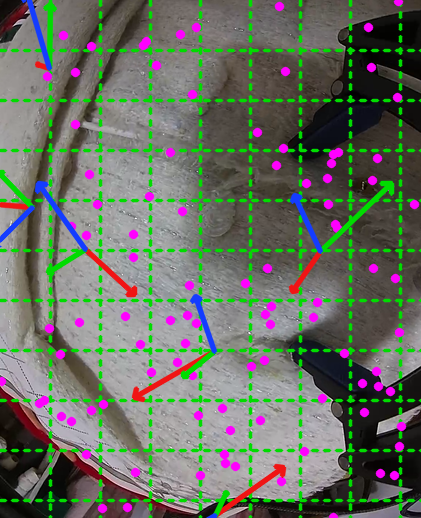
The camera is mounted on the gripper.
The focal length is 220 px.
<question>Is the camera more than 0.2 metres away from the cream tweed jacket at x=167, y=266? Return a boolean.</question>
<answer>False</answer>
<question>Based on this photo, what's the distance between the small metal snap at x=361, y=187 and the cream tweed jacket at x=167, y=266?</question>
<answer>approx 0.11 metres</answer>
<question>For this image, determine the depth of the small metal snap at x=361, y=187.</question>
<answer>It's about 0.09 metres away.</answer>
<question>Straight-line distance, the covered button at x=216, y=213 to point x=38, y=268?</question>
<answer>About 0.13 metres.</answer>
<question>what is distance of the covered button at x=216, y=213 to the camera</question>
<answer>Depth: 0.10 metres.</answer>
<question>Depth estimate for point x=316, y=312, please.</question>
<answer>Approximately 0.10 metres.</answer>
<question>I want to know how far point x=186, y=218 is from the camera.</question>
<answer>Depth: 0.11 metres.</answer>
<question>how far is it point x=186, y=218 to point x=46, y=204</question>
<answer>About 0.09 metres apart.</answer>
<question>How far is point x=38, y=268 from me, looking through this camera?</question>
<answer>Approximately 0.12 metres.</answer>
